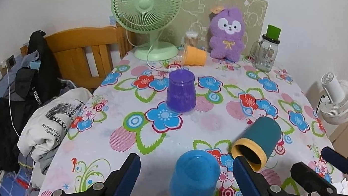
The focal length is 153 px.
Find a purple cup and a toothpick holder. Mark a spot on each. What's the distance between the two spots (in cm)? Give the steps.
Purple cup: pixel (181, 95), depth ≈ 31.0 cm
Toothpick holder: pixel (192, 40), depth ≈ 57.7 cm
Difference across the image ≈ 26.9 cm
Depth difference = 57.7 - 31.0 = 26.7 cm
Total distance = √(difference across the image² + depth difference²) = √(26.9² + 26.7²) = 37.9 cm
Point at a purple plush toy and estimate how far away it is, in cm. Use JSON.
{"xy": [227, 33], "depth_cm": 50.0}
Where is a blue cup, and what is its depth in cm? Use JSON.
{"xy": [195, 181], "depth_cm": 16.0}
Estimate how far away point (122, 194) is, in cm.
7.6
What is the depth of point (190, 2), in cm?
50.2
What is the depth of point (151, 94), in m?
0.385
